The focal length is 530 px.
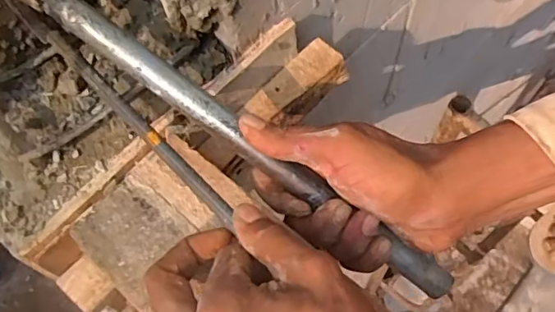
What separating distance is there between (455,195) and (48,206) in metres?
0.247

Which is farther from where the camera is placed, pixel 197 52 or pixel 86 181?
pixel 197 52

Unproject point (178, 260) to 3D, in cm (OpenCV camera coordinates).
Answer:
(-5.3, 5.6, 28.3)

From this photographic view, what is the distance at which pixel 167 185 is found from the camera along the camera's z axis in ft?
1.110

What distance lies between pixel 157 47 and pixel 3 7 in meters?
0.098

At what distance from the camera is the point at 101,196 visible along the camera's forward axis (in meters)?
0.338

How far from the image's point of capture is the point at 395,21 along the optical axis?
1.943 ft

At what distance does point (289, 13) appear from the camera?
40.5cm

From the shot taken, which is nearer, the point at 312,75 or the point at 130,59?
the point at 130,59

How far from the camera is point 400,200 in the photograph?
28.0 centimetres

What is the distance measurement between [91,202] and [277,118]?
0.146 meters

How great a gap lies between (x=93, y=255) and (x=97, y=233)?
0.014 meters

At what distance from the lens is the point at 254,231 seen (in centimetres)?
27.4

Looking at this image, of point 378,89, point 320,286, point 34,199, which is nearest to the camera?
point 320,286

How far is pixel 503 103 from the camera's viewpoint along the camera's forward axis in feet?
6.668

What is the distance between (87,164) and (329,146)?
0.529 feet

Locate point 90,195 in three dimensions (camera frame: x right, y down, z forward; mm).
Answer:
(-118, 25, 336)

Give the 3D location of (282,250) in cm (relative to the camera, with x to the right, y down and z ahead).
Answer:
(0.2, 4.6, 25.8)

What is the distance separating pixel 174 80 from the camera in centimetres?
30.7

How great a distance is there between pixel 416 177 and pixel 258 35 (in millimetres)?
171

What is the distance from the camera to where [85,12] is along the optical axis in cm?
30.1

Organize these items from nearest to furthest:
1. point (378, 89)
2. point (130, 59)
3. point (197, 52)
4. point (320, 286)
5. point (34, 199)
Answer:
1. point (320, 286)
2. point (130, 59)
3. point (34, 199)
4. point (197, 52)
5. point (378, 89)

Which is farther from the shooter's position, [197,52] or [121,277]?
[197,52]
